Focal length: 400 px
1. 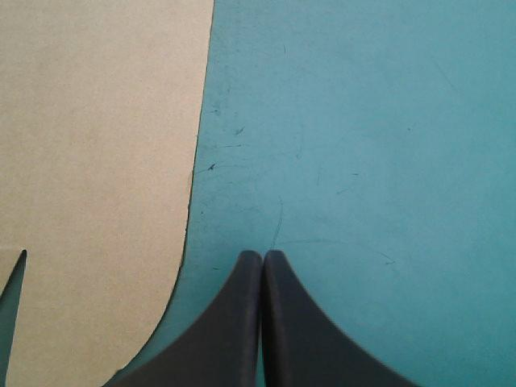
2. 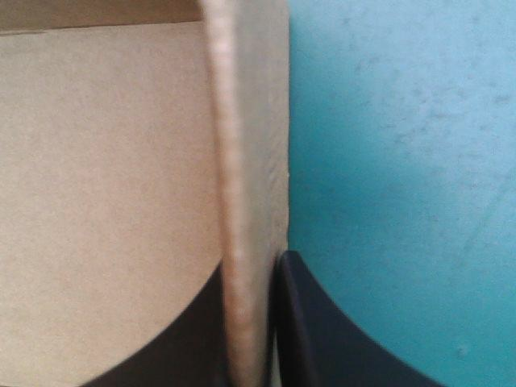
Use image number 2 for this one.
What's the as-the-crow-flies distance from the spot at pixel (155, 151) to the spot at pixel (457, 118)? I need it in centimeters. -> approximately 11.6 cm
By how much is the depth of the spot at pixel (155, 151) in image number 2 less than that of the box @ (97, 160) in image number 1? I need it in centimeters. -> 10.8 cm
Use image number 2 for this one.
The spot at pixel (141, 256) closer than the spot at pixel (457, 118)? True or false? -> false
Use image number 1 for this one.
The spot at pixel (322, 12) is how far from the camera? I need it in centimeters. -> approximately 30.6 cm
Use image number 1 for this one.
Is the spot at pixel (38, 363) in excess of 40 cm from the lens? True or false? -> false
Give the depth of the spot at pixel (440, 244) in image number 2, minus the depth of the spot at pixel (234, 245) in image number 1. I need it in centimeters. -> -11.2 cm
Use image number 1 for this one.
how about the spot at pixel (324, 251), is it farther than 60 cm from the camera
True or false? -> false
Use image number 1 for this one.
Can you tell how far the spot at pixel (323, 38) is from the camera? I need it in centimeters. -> approximately 30.2 cm
